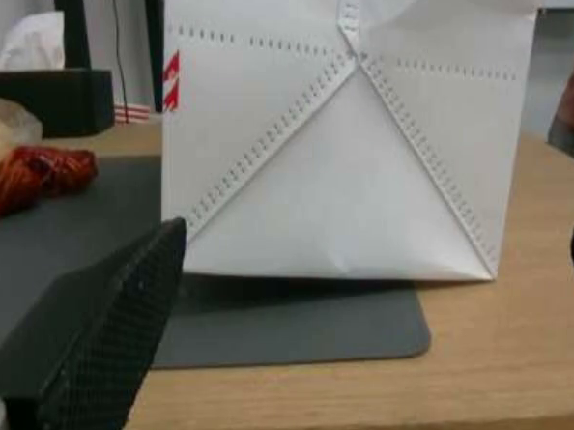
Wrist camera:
### How far into the scene is pixel (104, 131), counting from the camera? Answer in cm.
Around 80.1cm.

### Estimate the distance between the camera and pixel (300, 332). Answer in cm.
Around 24.7cm.

### How far away does pixel (238, 257) sit from the point where this was shot? Answer in cm.
Around 25.6cm.

### Could you estimate how far pixel (552, 369) is from the camera? Answer in cm.
Around 20.5cm.

### Please report the distance between the lens and pixel (508, 144). Answer in cm.
Around 25.6cm.

### Need depth of pixel (200, 239) from the camera. Answer in cm.
Around 25.2cm.

### What's the camera depth reading for pixel (195, 335)? Answer in cm.
Around 25.3cm.

